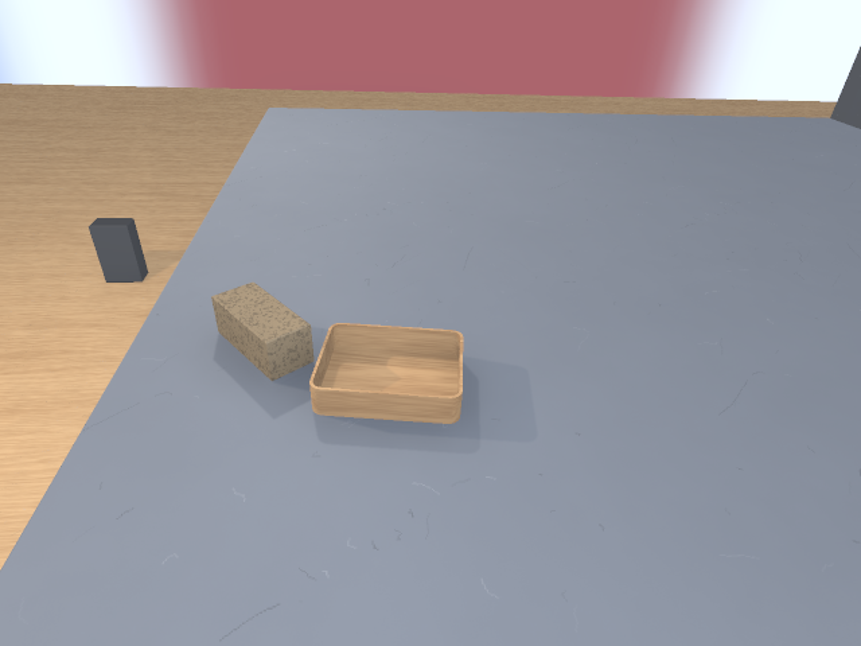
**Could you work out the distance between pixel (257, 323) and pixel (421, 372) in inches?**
4.1 inches

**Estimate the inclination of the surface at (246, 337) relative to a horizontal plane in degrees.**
89°

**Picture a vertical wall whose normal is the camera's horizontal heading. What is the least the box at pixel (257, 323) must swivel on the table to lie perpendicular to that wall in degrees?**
45°

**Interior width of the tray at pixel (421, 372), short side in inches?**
2.4 inches

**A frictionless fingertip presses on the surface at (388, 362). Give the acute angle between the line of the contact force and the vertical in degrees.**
0°

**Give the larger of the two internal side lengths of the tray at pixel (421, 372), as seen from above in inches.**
3.2 inches

